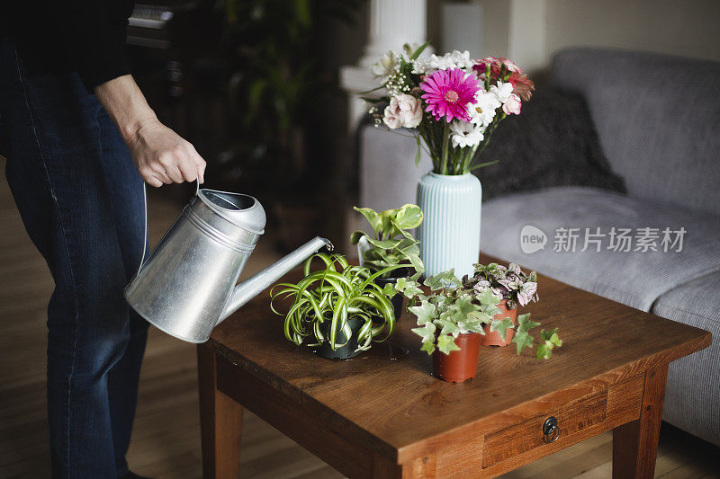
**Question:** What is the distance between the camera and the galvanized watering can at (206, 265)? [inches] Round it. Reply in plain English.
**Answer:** From the lens, the galvanized watering can at (206, 265) is about 69 in away.

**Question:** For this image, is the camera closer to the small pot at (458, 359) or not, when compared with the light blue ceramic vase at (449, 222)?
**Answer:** yes

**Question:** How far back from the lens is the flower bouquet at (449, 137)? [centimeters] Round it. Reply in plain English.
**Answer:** The flower bouquet at (449, 137) has a depth from the camera of 209 cm.

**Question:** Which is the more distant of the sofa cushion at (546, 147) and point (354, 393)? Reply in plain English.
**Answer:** Between the sofa cushion at (546, 147) and point (354, 393), the more distant from the lens is the sofa cushion at (546, 147).

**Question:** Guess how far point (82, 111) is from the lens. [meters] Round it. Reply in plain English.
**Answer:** Measured from the camera, point (82, 111) is 1.96 m away.

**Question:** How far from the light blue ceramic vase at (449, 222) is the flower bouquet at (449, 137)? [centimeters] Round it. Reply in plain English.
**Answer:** Taking depth into account, the flower bouquet at (449, 137) and the light blue ceramic vase at (449, 222) are 16 cm apart.

